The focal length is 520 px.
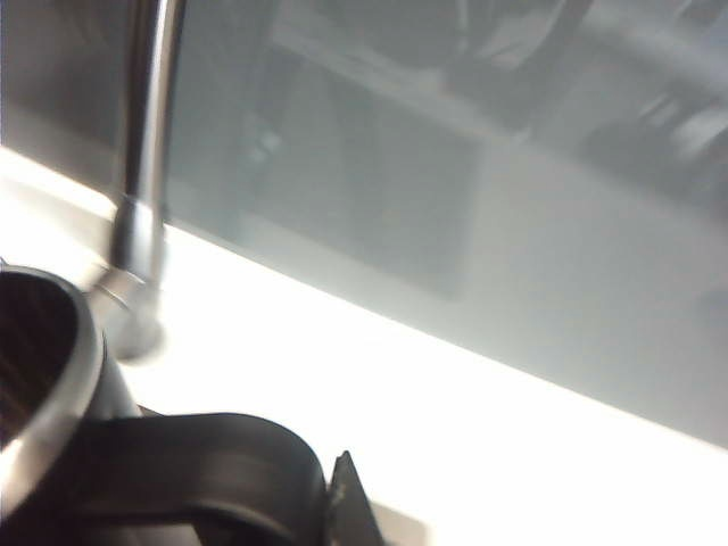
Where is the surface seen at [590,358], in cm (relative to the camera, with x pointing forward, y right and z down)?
(41.6, 17.6, 7.0)

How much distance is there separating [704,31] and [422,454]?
0.333 metres

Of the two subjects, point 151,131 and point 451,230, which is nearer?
point 151,131

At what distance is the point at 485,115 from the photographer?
0.308 metres

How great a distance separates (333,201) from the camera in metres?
0.367

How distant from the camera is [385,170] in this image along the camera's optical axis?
344 mm

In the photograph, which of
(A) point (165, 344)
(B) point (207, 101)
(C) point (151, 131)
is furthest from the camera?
(A) point (165, 344)

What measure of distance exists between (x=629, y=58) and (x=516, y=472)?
32.1 cm

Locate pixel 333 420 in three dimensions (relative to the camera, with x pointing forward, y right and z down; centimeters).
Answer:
(40.6, -2.9, 11.7)

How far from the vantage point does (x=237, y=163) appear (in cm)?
36.1

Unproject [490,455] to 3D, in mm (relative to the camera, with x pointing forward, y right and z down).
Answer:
(435, 101, 154)

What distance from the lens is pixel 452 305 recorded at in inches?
16.06

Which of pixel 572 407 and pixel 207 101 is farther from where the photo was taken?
pixel 572 407

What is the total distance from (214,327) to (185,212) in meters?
0.096

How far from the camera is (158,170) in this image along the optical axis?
0.303 metres

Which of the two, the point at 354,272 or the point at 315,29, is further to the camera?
the point at 354,272

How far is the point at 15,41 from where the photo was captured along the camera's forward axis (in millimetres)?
328

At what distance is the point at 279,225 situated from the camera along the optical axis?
390 millimetres

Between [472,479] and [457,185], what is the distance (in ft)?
0.767

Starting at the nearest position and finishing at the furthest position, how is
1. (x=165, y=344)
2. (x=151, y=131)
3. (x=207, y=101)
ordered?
(x=151, y=131)
(x=207, y=101)
(x=165, y=344)

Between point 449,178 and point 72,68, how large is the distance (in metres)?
0.254

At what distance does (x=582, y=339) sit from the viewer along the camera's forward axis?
404 millimetres

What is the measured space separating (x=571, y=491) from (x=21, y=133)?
0.512 m
